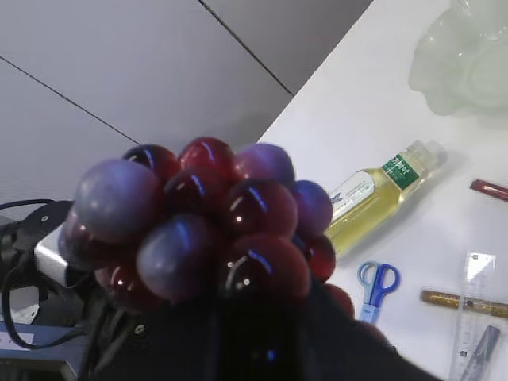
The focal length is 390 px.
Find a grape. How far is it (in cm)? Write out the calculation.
Location: (199, 223)
Edge pixels: (147, 235), (210, 277)
Apparent size = sqrt((210 - 147)^2 + (277 - 235)^2) = 76 px
Actual size ≈ 1.8 cm
Depth = focal length * actual size / apparent size = 390 * 1.8 / 76 = 9.2 cm
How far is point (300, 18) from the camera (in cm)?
106.7
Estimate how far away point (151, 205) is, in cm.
9.6
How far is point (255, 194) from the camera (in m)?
0.095
